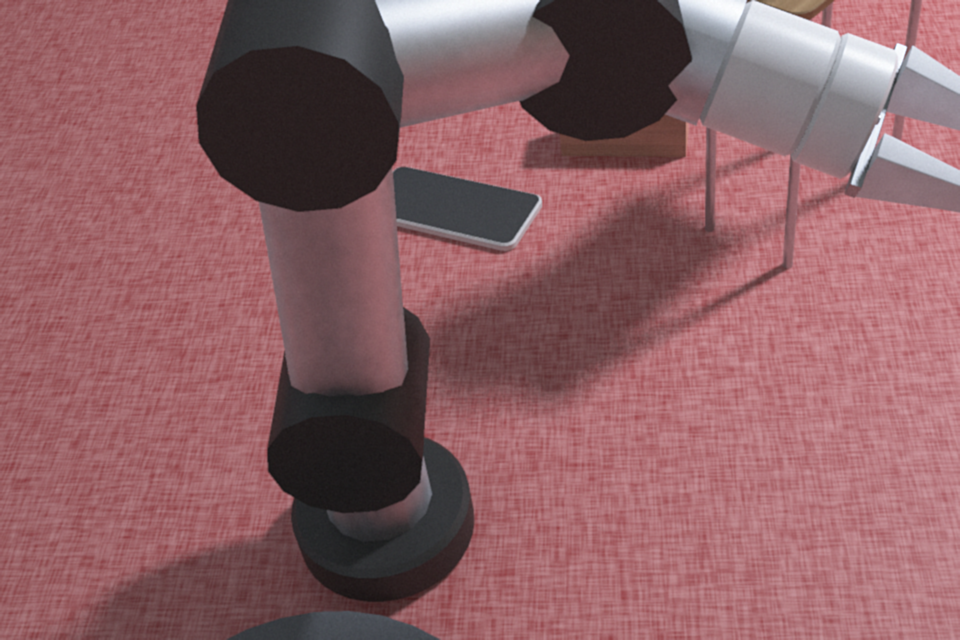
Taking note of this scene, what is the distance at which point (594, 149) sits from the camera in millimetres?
1099

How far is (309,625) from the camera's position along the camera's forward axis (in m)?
0.77

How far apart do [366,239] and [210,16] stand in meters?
0.82

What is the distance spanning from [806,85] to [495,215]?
46.4cm

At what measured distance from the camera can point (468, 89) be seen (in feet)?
1.96

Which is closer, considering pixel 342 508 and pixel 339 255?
pixel 339 255

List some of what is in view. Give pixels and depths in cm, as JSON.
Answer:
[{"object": "phone", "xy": [462, 208], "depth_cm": 106.1}]

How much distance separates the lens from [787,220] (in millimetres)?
943

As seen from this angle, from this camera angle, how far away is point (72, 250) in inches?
43.09

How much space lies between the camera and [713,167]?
97.0 cm

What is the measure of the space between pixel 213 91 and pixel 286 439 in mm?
232

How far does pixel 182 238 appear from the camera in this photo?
1.09 metres

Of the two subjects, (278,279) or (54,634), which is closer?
(278,279)

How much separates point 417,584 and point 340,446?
136 mm

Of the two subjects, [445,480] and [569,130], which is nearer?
[569,130]

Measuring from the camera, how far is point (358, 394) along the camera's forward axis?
0.70 metres

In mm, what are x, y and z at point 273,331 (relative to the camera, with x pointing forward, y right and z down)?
(992, -163, 9)

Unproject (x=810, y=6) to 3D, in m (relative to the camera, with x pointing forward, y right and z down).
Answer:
(0.809, 0.213, -0.202)
